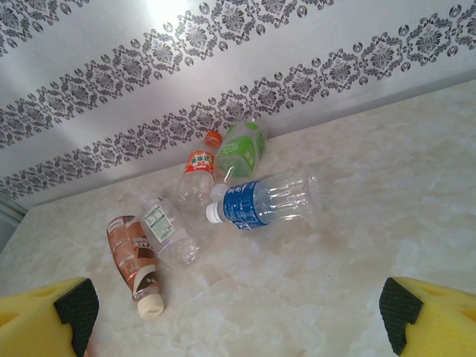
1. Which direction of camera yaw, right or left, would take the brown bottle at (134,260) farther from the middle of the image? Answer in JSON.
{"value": "right"}
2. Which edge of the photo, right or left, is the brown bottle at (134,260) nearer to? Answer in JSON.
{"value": "left"}
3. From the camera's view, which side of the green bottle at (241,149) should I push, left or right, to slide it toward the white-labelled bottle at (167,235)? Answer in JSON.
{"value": "right"}
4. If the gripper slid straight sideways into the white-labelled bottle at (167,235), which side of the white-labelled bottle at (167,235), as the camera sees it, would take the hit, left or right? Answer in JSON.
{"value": "right"}
